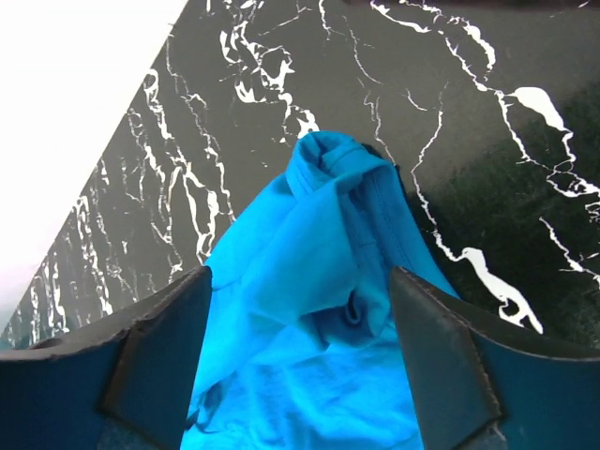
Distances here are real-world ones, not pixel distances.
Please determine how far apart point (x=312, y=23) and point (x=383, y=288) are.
17.6 centimetres.
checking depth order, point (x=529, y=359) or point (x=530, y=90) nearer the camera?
Point (x=529, y=359).
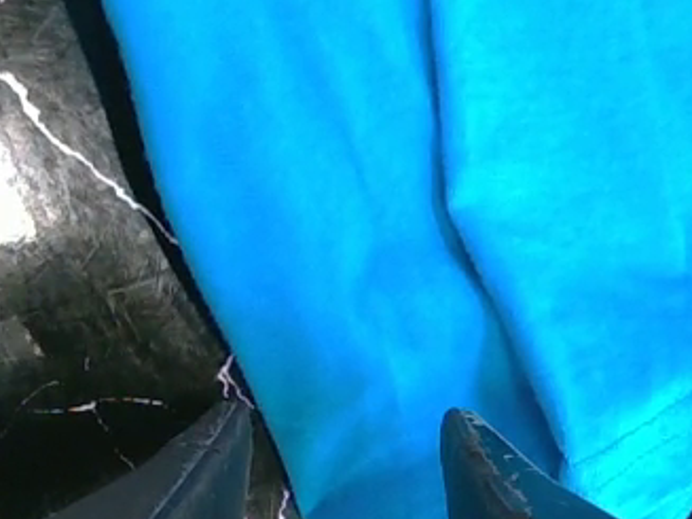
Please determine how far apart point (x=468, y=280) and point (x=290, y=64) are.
5.4 centimetres.
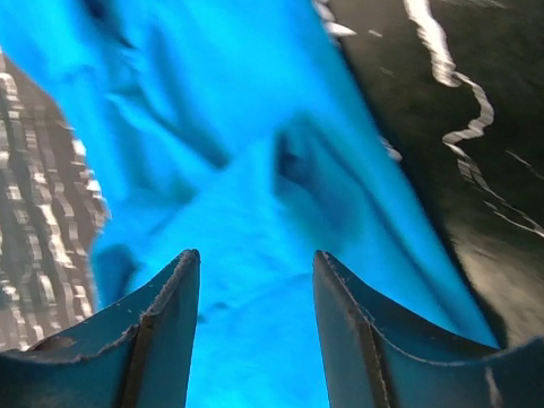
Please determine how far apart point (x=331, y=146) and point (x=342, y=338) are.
10.0 centimetres.
